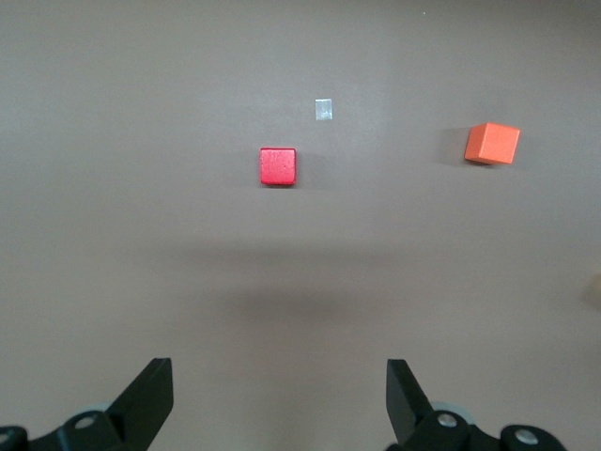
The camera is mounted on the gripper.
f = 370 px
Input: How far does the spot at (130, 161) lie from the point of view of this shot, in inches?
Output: 21.3in
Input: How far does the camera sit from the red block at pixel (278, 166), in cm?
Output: 49.8cm
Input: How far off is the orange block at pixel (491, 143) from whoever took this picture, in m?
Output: 0.496m
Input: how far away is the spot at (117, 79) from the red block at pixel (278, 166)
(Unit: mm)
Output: 270mm
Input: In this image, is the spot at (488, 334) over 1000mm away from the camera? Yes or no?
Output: No
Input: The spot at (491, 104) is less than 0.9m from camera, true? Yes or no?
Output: Yes
